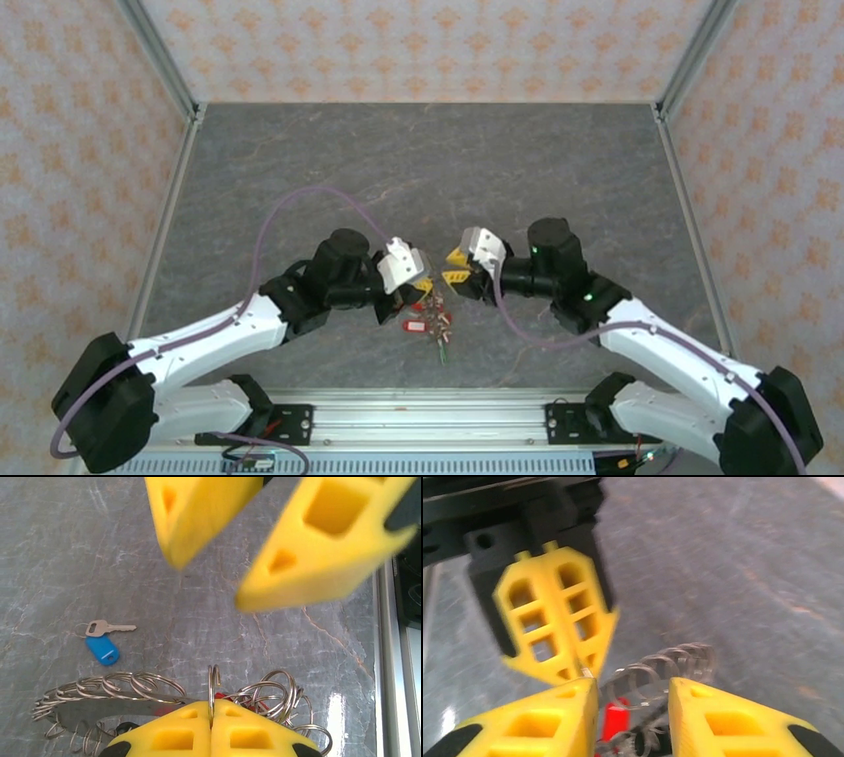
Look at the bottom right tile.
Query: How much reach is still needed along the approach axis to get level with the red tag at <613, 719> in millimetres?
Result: 118 mm
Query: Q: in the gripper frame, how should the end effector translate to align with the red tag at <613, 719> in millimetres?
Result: left 19 mm, down 158 mm
